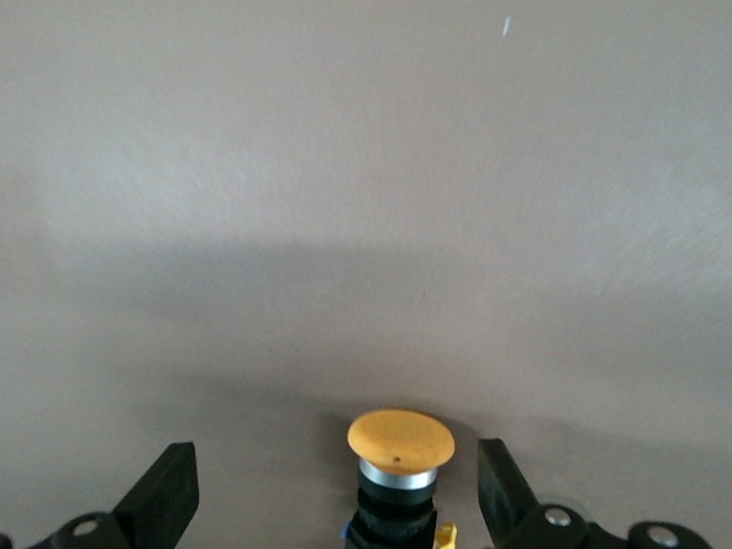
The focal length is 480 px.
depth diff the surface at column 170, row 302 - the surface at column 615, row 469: 3 centimeters
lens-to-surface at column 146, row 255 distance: 20 centimeters
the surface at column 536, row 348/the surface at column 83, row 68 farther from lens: The surface at column 83, row 68
